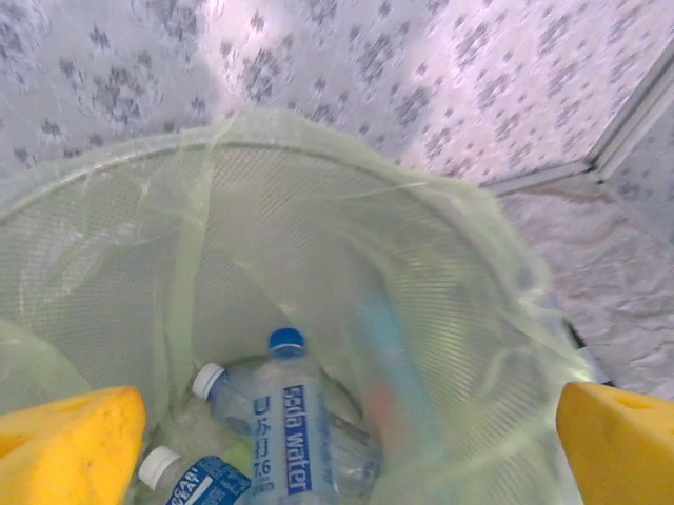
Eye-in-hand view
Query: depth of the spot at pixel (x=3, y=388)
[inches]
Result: 7.4
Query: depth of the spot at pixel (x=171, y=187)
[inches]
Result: 8.9
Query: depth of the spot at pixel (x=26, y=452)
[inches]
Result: 2.5
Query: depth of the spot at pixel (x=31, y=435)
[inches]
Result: 2.7
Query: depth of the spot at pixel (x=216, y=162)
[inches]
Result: 8.9
